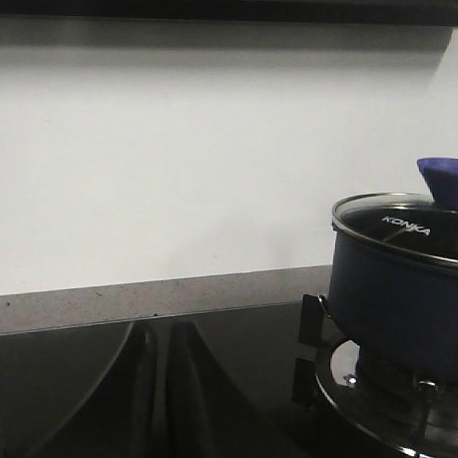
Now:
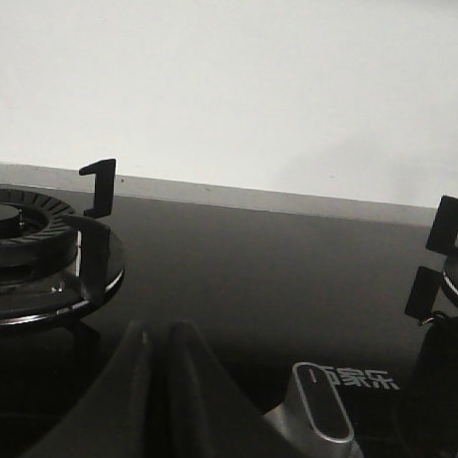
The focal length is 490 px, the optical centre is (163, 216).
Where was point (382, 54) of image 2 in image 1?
[239, 142]
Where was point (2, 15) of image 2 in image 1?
out of view
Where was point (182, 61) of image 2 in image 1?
[50, 177]
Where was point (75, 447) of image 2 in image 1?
on the gripper
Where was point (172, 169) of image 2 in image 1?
[60, 278]
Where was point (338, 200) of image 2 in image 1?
[225, 277]
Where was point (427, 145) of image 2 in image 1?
[294, 213]
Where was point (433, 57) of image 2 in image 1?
[284, 137]
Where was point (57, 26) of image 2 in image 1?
out of view
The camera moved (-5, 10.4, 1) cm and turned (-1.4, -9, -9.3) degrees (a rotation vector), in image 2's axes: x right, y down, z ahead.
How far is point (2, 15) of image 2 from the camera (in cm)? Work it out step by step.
Match in image 1: out of view, so can't triangulate
Estimated depth ≈ 52.4 cm
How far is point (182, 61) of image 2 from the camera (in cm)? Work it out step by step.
Match in image 1: (50, 177)
Lens distortion: small
With the camera's turn undone = (50, 177) rotated by (1.4, 9, 9.3) degrees = (137, 155)
Disparity in y = 155 - 61 = 94 px
Pixels from centre = 155 - 216 = -61 px
Depth = (focal length × move down - pixels from centre × move ahead) / disparity = (490 × 10.4 - (-61) × 1) / 94 = (5096 - (-61)) / 94 = 5157 / 94 = 54.9 cm
